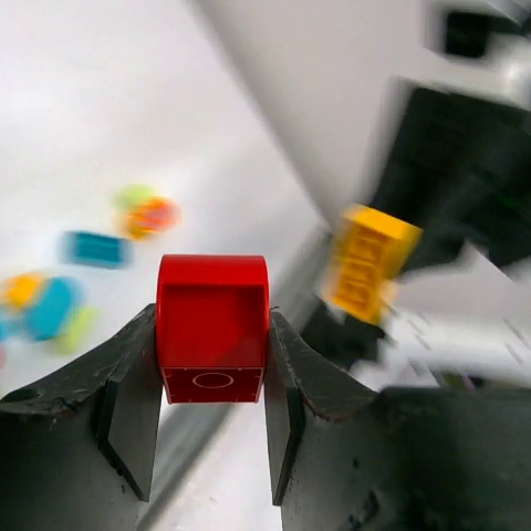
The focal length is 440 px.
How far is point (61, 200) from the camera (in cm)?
48.7
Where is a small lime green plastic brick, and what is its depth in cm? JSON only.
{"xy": [69, 342], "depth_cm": 41.7}
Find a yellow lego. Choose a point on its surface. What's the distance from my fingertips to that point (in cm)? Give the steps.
Where the fingertips would meet: at (214, 318), depth ≈ 14.9 cm
Yellow lego: at (376, 242), depth ≈ 23.8 cm
Ahead = object depth − fingertip depth = 23.8 − 14.9 = 8.9 cm
Right of the fingertips ≈ 8.5 cm
Down from the fingertips ≈ -3.1 cm
Straight-line distance = √(ahead² + right² + down²) = √(8.9² + 8.5² + (-3.1)²) = 12.7 cm
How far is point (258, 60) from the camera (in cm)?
78.3
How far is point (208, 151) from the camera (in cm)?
67.7
